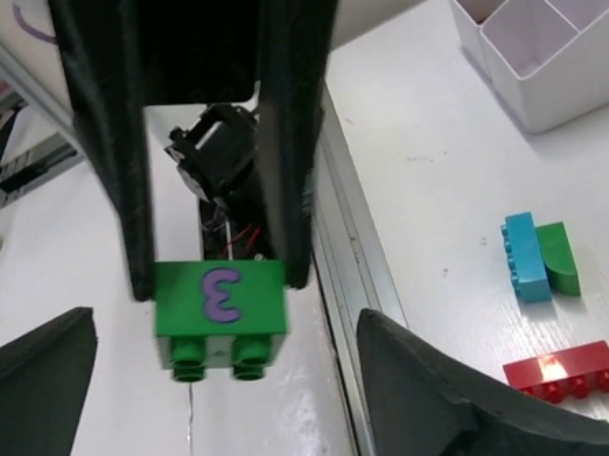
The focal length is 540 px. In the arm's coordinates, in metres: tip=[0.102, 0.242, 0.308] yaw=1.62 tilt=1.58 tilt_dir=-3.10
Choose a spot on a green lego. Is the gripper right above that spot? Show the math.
Green lego: at (220, 309)
Where the gripper would land: (224, 320)
Gap right in the picture: about 0.010 m
Gap up in the picture: about -0.012 m, ignoring height (the point only appears above the landing spot because of the viewpoint)
Picture right, in the arm's axes = (cos(yaw), sin(yaw)) = (cos(1.62), sin(1.62)) = (-0.049, 0.999)
Picture up, in the arm's axes = (-sin(yaw), cos(yaw)) = (-0.999, -0.049)
Move = gap right * picture right + gap up * picture up = 0.010 * (-0.049, 0.999) + (-0.012) * (-0.999, -0.049) = (0.011, 0.011) m
Target = tip + move = (0.102, 0.242) + (0.011, 0.011) = (0.113, 0.253) m
Distance to move = sqrt(0.011^2 + 0.011^2) = 0.016 m
Lined up (within 0.02 m)? 0.016 < 0.02, so yes
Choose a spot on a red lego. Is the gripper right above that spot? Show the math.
Red lego: at (581, 370)
Where the gripper would land: (224, 320)
Gap right in the picture: about 0.105 m
Gap up in the picture: about 0.081 m, ignoring height (the point only appears below the landing spot because of the viewpoint)
Picture right, in the arm's axes = (cos(yaw), sin(yaw)) = (cos(1.62), sin(1.62)) = (-0.049, 0.999)
Picture up, in the arm's axes = (-sin(yaw), cos(yaw)) = (-0.999, -0.049)
Move = gap right * picture right + gap up * picture up = 0.105 * (-0.049, 0.999) + 0.081 * (-0.999, -0.049) = (-0.086, 0.101) m
Target = tip + move = (0.102, 0.242) + (-0.086, 0.101) = (0.016, 0.343) m
Distance to move = sqrt((-0.086)^2 + 0.101^2) = 0.133 m
Lined up (within 0.02 m)? 0.133 >= 0.02, so no
